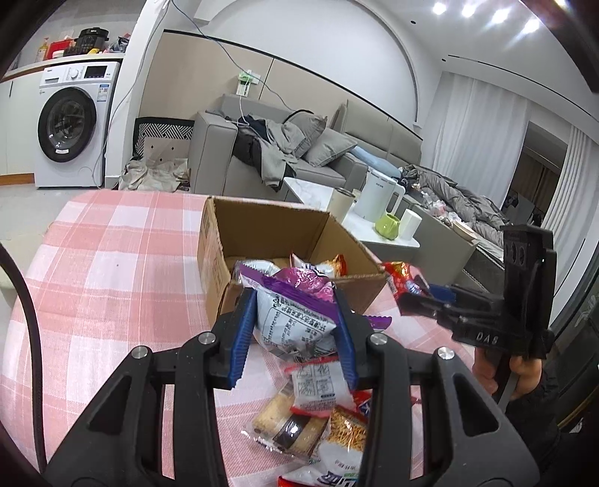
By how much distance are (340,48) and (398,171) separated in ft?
6.05

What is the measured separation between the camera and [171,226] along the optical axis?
0.46 metres

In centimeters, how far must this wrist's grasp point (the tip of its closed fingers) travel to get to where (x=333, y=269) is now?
23.1

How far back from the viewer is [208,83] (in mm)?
1888

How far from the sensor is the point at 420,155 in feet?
12.75

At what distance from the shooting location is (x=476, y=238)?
1.19 meters

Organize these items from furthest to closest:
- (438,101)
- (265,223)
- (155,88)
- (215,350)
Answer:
(438,101)
(155,88)
(265,223)
(215,350)

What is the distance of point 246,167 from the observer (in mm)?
1710

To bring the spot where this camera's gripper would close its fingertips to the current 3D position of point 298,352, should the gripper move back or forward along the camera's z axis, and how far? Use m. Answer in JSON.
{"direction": "back", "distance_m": 0.025}

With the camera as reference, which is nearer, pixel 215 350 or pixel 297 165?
pixel 215 350

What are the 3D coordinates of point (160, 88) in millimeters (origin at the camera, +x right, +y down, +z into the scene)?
(-1336, -1479, 1683)

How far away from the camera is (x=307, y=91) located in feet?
7.90

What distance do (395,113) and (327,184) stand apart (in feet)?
7.86

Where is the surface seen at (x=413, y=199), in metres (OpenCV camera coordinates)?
(0.961, -0.291, 1.653)

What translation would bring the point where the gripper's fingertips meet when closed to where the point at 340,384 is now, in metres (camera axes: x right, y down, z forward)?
(0.052, 0.129, 0.081)

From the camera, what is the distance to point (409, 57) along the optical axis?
2.60m

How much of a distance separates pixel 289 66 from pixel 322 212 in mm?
2536

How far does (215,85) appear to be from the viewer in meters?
1.93

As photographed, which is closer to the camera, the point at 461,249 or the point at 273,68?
the point at 461,249

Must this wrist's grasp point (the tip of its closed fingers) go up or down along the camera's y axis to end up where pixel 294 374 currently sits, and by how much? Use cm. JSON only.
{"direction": "down", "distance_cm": 12.8}

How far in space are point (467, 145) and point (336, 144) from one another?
285.9 cm

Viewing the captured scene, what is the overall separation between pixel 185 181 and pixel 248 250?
178.9 cm

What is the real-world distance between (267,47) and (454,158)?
3552 mm

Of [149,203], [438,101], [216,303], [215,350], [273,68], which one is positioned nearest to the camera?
[215,350]

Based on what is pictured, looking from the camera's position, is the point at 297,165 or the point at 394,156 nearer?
the point at 297,165

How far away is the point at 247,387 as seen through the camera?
234 mm

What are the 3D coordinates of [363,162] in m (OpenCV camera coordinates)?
(0.761, -0.787, 2.318)
